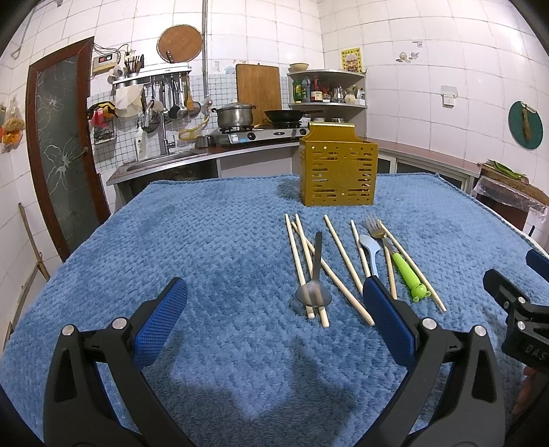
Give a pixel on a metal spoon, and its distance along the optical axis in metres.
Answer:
(314, 295), 0.198 metres

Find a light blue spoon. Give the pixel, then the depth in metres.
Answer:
[370,246], 0.274 metres

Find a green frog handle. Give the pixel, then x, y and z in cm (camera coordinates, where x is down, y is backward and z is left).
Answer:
(407, 276), at (6.3, -21.4, -15.8)

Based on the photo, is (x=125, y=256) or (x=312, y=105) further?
(x=312, y=105)

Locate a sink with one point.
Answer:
(160,161)

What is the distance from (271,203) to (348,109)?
6.338 feet

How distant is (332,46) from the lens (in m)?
1.648

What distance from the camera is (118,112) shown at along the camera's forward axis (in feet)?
3.180

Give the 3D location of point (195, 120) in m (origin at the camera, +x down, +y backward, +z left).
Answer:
(-0.786, -1.422, 0.608)

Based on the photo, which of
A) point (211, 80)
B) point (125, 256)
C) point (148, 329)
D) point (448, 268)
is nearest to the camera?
point (148, 329)

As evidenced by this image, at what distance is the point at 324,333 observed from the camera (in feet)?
0.568

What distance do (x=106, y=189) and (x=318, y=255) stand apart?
1.653 m

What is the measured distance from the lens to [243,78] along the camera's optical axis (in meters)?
1.477

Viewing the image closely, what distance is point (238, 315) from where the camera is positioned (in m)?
0.196

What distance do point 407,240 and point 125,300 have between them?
0.407 m

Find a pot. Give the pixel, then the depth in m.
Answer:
(236, 115), 1.233 m

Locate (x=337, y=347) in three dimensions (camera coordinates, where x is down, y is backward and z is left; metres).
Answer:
(0.108, -0.158, -0.055)

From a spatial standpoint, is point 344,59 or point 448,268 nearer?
point 448,268

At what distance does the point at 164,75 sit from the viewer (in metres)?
1.094

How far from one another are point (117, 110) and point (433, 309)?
1.641 metres

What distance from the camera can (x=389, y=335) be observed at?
0.073 meters

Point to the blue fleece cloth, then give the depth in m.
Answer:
(205, 241), 0.317 m

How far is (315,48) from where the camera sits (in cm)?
171.2
